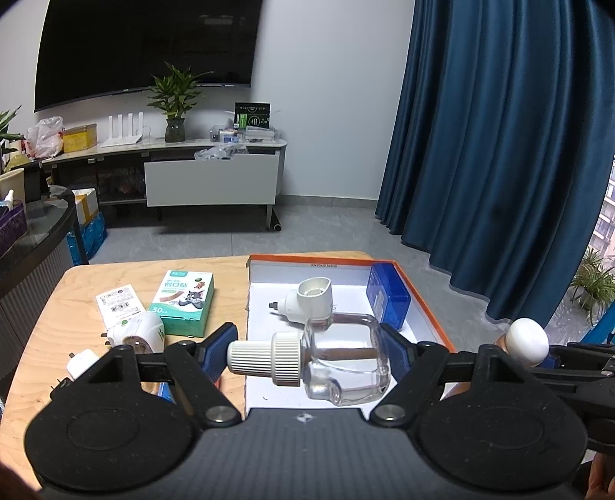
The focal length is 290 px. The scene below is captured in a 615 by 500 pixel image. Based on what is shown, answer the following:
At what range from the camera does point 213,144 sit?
1167mm

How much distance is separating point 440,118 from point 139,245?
155.0 cm

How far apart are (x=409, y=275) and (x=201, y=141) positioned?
1.176m

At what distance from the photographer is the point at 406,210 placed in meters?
1.548

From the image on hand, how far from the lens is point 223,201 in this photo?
121.4 cm

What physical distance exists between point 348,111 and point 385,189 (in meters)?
0.528

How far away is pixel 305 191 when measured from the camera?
177.6cm

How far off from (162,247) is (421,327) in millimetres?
1171

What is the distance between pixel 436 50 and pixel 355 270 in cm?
143.8

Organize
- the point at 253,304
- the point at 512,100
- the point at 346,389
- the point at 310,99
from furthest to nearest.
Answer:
the point at 310,99 > the point at 512,100 > the point at 253,304 > the point at 346,389

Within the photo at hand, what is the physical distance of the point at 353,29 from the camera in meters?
1.225

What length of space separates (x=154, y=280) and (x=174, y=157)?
969 mm

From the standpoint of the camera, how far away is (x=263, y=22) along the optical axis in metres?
1.139

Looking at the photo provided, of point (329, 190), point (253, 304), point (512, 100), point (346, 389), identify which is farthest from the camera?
point (329, 190)

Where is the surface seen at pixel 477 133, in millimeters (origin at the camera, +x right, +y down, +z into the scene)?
(741, -561, 985)

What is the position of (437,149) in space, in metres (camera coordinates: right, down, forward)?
(0.647, -0.560, 1.228)

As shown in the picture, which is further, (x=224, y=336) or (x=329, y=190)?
(x=329, y=190)

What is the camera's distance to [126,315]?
0.290 metres

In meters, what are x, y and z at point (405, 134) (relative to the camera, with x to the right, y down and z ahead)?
(0.568, -0.736, 1.444)

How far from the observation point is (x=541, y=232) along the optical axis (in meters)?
0.775

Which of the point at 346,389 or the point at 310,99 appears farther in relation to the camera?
the point at 310,99

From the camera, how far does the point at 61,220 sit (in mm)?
417

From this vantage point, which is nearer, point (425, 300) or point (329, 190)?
point (425, 300)
